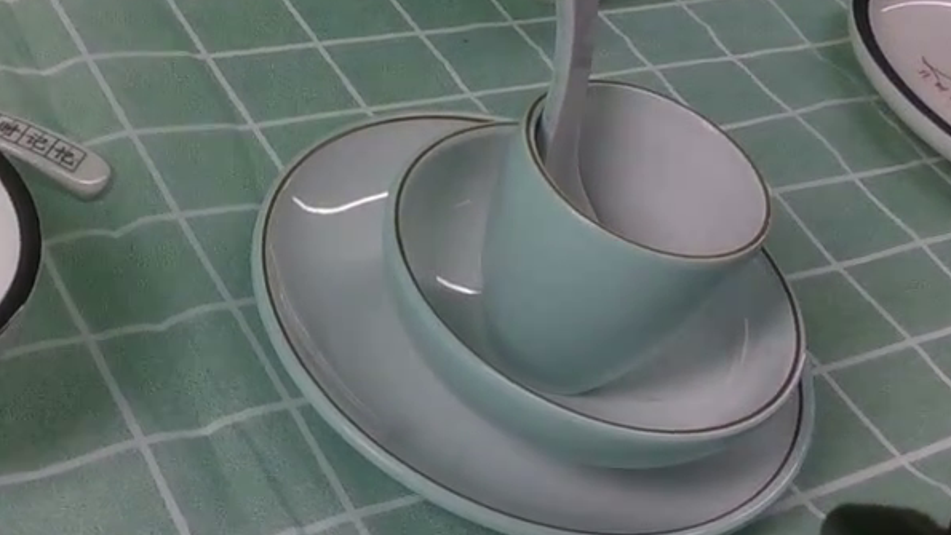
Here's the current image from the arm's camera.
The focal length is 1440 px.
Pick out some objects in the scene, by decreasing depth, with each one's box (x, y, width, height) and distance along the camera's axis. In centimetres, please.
1. light blue bowl: [384, 123, 422, 345]; 43.3 cm
2. light blue cup: [483, 81, 289, 313]; 38.9 cm

